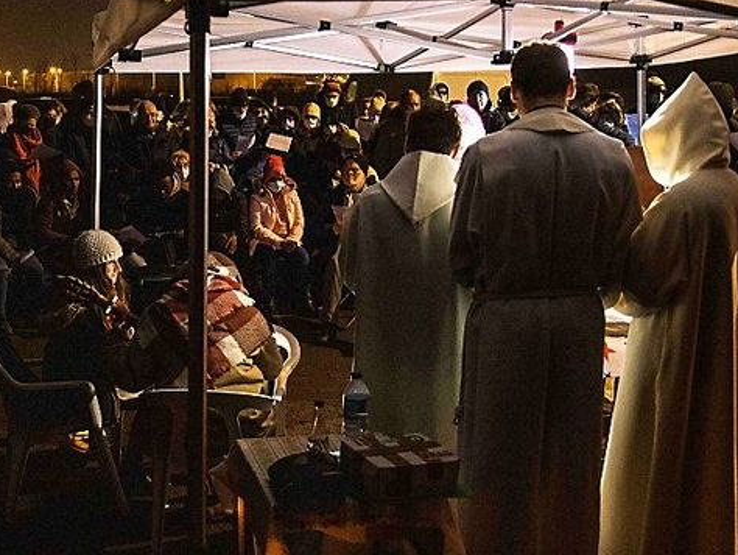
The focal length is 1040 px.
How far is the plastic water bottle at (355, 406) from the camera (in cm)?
407.0
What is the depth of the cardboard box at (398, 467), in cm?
340.2
